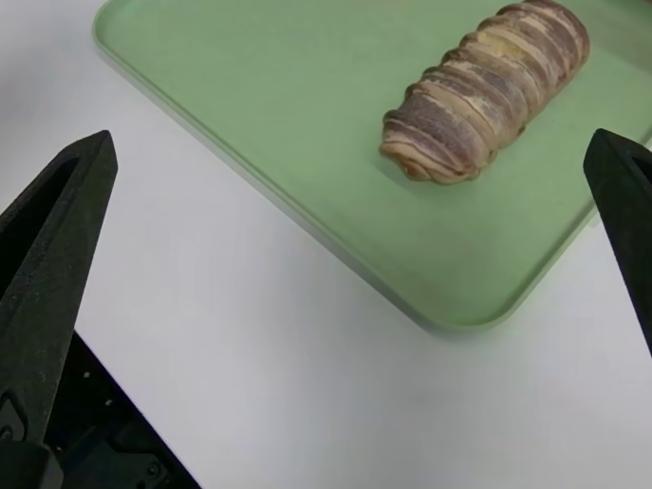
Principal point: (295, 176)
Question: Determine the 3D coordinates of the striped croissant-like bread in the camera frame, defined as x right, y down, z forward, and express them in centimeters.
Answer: (10.6, -4.8, 35.9)

